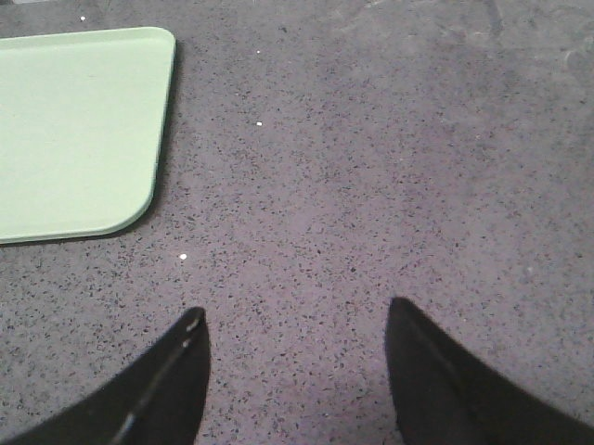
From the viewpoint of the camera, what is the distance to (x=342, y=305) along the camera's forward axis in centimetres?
29.1

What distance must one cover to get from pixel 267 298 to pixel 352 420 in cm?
8.9

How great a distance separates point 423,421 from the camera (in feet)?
0.290

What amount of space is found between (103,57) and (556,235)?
441mm

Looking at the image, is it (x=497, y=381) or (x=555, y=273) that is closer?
(x=497, y=381)

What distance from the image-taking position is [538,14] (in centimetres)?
48.5

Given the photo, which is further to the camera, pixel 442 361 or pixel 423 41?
pixel 423 41

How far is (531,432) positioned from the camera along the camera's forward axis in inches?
2.41

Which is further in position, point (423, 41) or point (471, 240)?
point (423, 41)

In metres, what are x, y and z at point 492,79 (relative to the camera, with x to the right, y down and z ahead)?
(0.182, -0.122, 0.423)

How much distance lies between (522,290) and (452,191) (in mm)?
88

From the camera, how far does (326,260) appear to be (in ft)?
1.022

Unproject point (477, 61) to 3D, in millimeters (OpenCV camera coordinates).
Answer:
(175, -144, 440)

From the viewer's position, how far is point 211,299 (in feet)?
0.976

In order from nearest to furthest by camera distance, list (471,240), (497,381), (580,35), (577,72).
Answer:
1. (497,381)
2. (471,240)
3. (577,72)
4. (580,35)

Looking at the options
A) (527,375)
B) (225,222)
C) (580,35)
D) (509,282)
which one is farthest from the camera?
(580,35)

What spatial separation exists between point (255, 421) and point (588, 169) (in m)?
0.302

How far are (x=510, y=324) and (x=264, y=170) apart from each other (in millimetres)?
205

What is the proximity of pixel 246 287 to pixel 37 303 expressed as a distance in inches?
5.40

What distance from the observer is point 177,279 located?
0.309m

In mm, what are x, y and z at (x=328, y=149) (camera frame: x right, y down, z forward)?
(28, -51, 377)

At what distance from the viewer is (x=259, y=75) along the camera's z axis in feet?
1.460

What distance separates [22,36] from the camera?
51.0 cm
